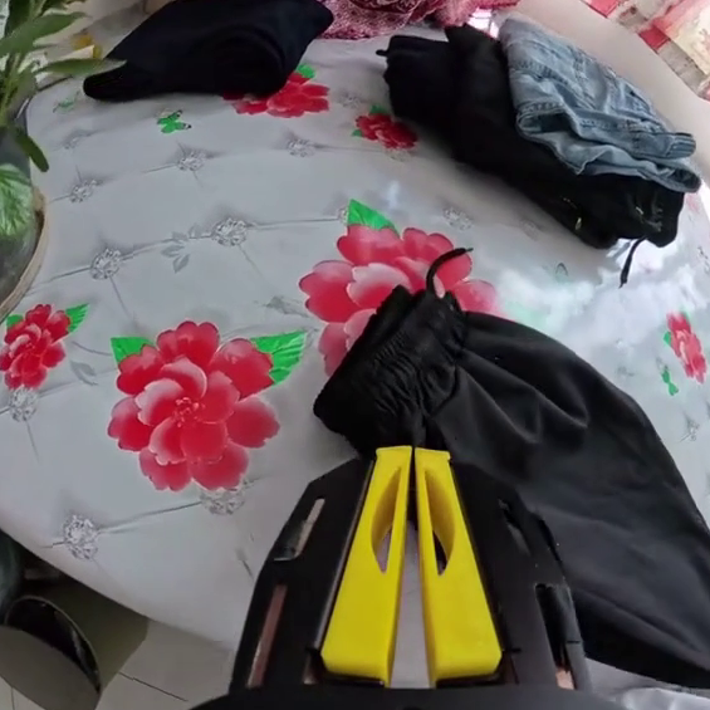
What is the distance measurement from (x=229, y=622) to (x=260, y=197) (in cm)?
38.4

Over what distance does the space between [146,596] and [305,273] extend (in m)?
0.299

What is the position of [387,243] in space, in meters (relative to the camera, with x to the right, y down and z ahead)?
(0.031, -0.117, 0.365)

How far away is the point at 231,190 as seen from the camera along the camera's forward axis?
353mm

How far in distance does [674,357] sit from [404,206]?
51.0 cm

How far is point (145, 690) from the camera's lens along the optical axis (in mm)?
650

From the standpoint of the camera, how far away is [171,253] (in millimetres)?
314

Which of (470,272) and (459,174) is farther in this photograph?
(459,174)

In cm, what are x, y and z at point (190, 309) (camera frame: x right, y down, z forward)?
(-14.2, -4.4, 29.7)

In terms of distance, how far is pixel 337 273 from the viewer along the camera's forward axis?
0.338 m

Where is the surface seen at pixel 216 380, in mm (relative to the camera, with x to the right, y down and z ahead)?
(-111, 16, 278)

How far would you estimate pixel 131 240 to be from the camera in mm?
312

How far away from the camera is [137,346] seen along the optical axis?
27.6cm

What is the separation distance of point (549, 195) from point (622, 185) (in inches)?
4.38

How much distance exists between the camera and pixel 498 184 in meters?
0.460

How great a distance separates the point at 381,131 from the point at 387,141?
0.023 metres

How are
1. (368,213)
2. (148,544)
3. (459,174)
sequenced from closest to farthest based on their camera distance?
(148,544) < (368,213) < (459,174)

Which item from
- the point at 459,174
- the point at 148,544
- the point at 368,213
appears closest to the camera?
the point at 148,544

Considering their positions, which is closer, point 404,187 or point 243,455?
point 243,455

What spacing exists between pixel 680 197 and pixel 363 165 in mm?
497

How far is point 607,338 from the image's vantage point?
407 millimetres

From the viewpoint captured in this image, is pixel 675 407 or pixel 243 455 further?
pixel 675 407

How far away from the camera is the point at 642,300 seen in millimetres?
473
